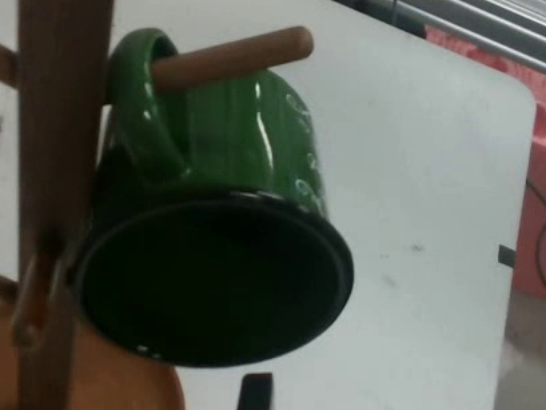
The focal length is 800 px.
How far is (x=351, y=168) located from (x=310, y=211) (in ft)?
1.293

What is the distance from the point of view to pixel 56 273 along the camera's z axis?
0.282 m

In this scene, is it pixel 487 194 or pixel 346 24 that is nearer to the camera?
pixel 487 194

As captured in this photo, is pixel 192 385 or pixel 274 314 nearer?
pixel 274 314

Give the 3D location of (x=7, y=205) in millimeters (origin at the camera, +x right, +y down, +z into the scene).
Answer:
(-173, 1, 541)

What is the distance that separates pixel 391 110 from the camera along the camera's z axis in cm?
68.8

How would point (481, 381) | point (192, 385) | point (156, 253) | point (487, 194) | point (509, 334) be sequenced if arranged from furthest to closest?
point (509, 334), point (487, 194), point (481, 381), point (192, 385), point (156, 253)

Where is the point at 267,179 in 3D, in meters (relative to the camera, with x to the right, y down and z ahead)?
(-0.002, -0.008, 0.247)

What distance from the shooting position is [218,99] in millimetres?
263

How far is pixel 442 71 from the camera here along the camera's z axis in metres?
0.735

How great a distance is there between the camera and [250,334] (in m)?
0.299

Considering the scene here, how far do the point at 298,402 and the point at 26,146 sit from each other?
30.2 centimetres

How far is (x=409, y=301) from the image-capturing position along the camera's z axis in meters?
0.573

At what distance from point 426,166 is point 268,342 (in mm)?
394

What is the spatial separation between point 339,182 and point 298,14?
188mm

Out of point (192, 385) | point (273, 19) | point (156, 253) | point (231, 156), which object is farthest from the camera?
point (273, 19)

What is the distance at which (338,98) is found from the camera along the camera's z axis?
68.1 centimetres

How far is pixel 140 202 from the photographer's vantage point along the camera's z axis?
0.791 ft

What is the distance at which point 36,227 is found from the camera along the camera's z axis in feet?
0.941

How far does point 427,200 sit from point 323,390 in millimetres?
196

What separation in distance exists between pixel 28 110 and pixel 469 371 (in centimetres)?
39.6

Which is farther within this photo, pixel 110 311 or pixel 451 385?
pixel 451 385

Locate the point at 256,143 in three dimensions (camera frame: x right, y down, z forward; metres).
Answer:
(-0.005, -0.019, 0.256)
